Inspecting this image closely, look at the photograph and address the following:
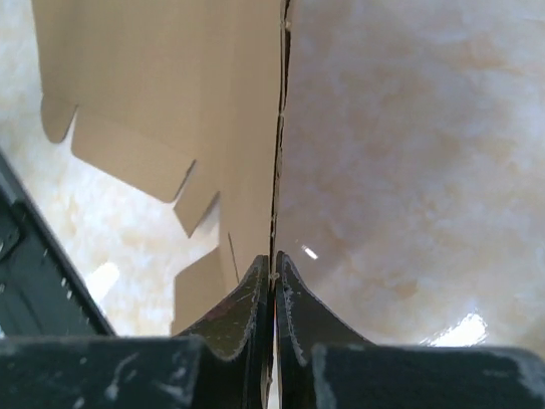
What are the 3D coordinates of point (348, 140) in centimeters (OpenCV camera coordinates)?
(7.0, -5.9, 36.2)

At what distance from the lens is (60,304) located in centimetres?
46.2

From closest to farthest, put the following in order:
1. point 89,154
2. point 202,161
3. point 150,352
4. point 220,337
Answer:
1. point 150,352
2. point 220,337
3. point 202,161
4. point 89,154

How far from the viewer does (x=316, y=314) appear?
9.0cm

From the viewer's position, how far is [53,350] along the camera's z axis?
1.32 inches

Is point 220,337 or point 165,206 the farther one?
point 165,206

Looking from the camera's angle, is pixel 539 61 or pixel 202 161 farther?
pixel 202 161

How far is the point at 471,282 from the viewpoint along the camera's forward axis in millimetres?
321

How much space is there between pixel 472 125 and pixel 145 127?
32.5 centimetres

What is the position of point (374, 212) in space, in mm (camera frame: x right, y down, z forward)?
(92, 7, 351)

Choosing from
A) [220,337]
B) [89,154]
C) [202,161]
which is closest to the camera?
[220,337]

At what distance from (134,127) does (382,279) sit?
1.004ft

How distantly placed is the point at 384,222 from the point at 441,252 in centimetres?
5.3

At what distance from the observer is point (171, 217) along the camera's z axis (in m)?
0.422

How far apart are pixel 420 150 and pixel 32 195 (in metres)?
0.452

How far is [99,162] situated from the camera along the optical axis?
0.457m

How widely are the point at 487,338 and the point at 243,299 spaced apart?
0.297 m

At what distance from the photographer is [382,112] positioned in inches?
13.88

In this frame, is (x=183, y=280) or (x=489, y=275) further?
(x=183, y=280)

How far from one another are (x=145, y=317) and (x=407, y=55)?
372 mm

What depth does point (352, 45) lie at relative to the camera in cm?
36.5

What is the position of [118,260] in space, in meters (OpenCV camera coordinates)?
(-0.171, 0.063, 0.442)

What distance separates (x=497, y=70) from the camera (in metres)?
0.322
